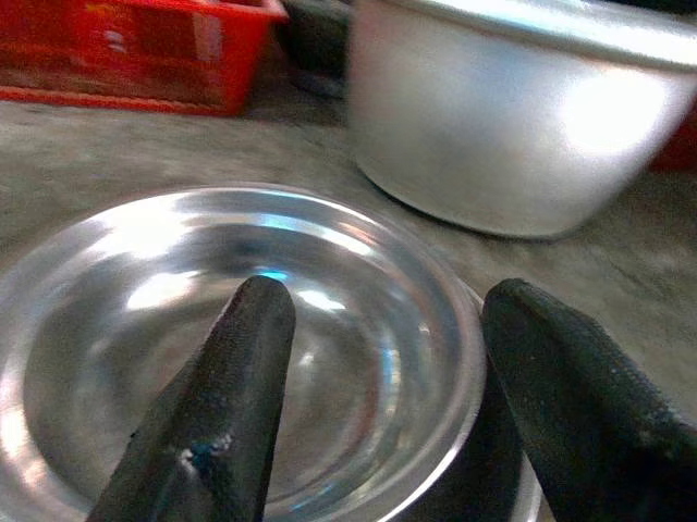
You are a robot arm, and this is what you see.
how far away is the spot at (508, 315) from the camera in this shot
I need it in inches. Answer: 3.6
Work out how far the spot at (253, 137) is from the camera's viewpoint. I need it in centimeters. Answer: 34.2
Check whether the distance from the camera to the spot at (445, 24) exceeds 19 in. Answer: No.
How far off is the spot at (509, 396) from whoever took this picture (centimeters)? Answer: 8.9
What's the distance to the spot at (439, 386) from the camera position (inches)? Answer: 5.2
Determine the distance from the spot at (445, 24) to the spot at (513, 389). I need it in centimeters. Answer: 17.6
